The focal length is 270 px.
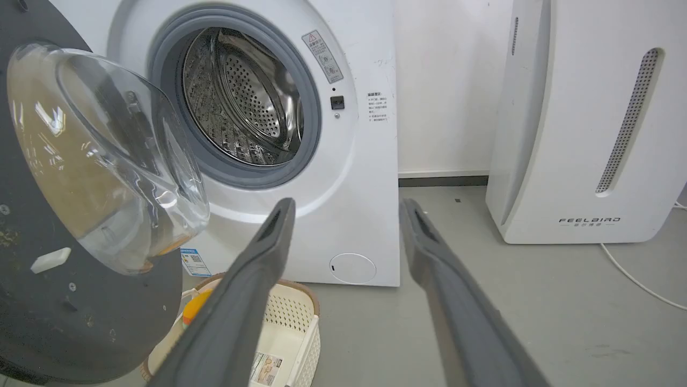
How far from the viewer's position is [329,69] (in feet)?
1.387

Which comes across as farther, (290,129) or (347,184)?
(290,129)

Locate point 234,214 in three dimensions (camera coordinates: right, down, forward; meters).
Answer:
(-0.252, 0.056, 0.618)

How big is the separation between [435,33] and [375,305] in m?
0.792

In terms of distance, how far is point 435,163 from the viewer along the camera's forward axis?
999mm

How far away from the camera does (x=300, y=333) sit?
595 mm

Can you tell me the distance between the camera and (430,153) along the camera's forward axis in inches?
38.60

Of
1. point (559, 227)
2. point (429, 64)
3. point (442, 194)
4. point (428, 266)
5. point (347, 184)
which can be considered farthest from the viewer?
point (442, 194)

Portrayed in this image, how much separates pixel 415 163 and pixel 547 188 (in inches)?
18.02

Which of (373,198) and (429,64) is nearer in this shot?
(373,198)

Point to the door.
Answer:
(64,300)

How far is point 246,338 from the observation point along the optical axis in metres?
0.065

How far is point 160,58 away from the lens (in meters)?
0.462

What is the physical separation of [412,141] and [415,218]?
92.5 centimetres

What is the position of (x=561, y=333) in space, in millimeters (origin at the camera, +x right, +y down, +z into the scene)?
(461, 299, 531)

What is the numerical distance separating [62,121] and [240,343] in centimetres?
30.6

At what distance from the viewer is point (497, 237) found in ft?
2.572

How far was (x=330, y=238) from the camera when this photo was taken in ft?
1.960
